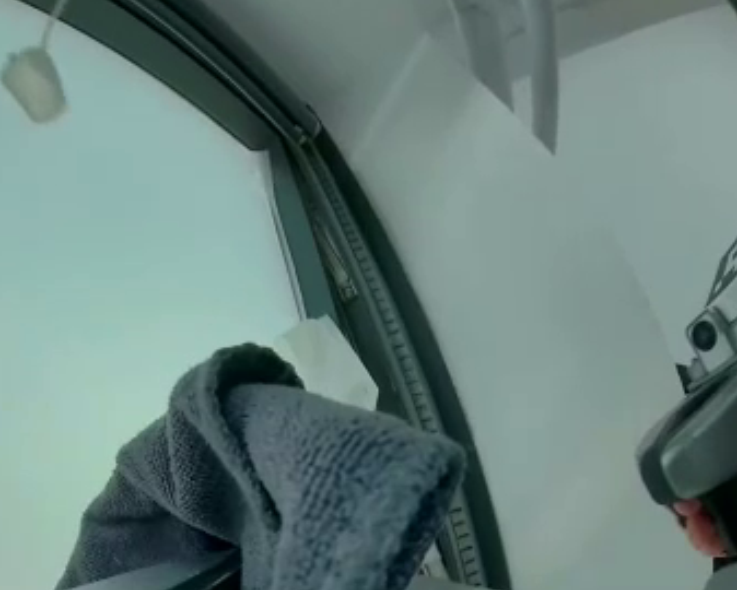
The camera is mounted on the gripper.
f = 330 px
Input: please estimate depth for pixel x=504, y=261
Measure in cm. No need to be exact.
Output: 44 centimeters
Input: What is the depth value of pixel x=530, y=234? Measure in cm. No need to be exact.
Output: 44 centimeters
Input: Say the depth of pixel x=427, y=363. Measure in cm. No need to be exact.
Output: 41 centimeters
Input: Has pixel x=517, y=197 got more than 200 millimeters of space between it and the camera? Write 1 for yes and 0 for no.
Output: 1
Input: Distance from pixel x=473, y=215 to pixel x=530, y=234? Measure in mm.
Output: 77 millimeters
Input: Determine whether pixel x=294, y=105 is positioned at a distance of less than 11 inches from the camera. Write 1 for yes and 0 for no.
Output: 0
